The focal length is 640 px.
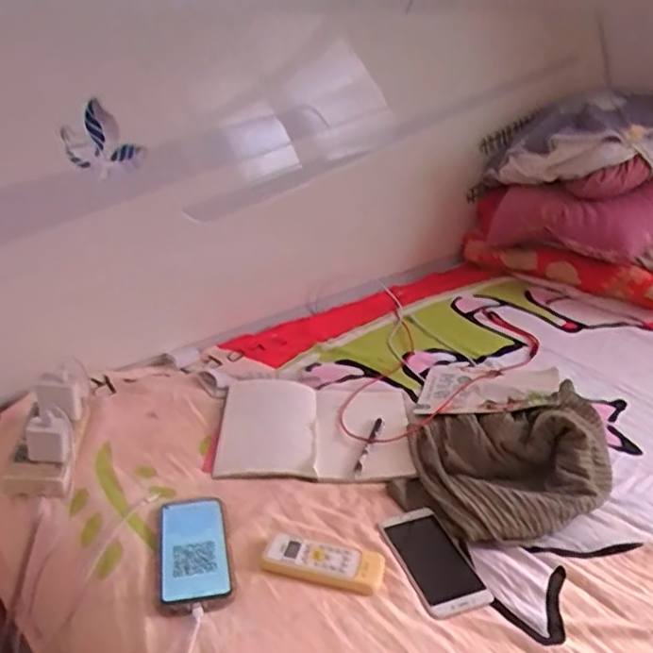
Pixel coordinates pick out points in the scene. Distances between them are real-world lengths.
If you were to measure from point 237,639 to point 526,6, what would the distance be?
57.07 inches

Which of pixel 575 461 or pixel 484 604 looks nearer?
pixel 484 604

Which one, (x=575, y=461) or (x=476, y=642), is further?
(x=575, y=461)

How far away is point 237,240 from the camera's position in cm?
117.0

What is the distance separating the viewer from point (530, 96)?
1650 millimetres

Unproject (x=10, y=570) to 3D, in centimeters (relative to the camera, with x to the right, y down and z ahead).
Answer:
(-39.1, 30.2, 79.2)

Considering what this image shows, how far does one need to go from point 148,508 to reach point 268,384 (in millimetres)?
278

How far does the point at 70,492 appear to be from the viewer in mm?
797

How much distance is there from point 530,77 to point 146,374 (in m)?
1.225

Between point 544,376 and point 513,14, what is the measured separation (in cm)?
93.7

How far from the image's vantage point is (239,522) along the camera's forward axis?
768mm

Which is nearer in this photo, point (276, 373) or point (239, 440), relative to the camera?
point (239, 440)

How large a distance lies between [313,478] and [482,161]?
0.965 meters

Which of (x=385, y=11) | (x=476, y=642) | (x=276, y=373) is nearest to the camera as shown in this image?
(x=476, y=642)

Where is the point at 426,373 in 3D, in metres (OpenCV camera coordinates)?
(0.169, 0.079, 1.075)

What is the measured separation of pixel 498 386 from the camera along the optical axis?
1.005m

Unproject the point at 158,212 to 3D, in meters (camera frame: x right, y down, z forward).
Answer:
(-0.280, -0.189, 1.063)

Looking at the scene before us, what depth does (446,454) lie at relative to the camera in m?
0.849

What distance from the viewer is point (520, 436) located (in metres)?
0.850

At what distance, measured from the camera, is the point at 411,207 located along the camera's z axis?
4.779 ft

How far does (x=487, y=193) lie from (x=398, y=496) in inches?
36.47

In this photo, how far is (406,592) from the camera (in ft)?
2.223

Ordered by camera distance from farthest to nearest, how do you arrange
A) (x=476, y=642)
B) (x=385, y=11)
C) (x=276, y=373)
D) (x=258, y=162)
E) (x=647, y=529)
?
(x=385, y=11) → (x=258, y=162) → (x=276, y=373) → (x=647, y=529) → (x=476, y=642)
